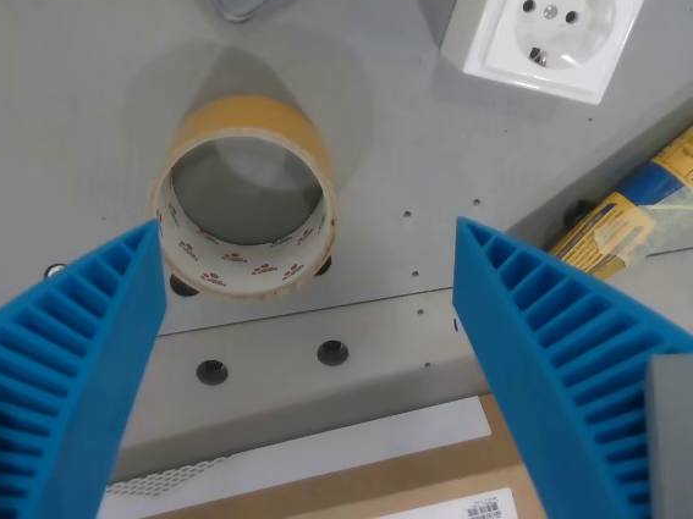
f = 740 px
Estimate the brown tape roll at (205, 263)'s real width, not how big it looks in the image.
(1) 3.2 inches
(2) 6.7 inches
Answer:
1
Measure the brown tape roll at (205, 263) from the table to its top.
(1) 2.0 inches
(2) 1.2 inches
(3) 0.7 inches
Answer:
1
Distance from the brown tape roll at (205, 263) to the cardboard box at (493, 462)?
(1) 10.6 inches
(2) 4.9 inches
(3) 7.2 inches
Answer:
3
